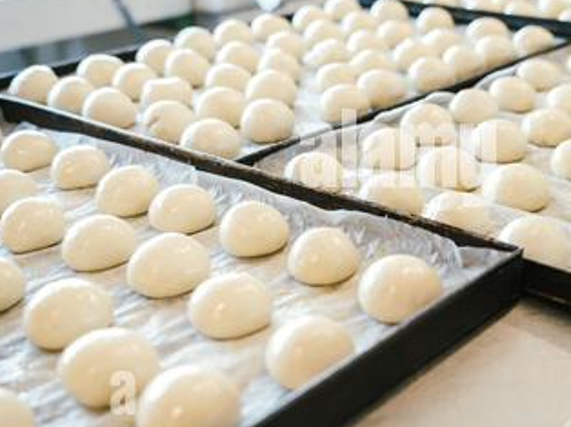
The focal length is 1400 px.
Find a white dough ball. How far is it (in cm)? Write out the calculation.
Pixel: (106, 366)
Edges: (60, 380), (155, 349)
Size in the image = √((155 − 60)² + (380 − 349)²) = 100 px
Real size ≈ 7.1 cm
Distance from the camera = focal length × real size / size in the image = 1400 × 7.1 / 100 = 99.4 cm
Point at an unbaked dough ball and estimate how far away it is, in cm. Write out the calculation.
Pixel: (190, 402)
Edges: (137, 407), (240, 398)
Size in the image = √((240 − 137)² + (407 − 398)²) = 103 px
Real size ≈ 7.1 cm
Distance from the camera = focal length × real size / size in the image = 1400 × 7.1 / 103 = 96.5 cm
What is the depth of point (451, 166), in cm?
128.9
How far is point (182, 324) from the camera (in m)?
1.07
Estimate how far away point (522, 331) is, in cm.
105.9
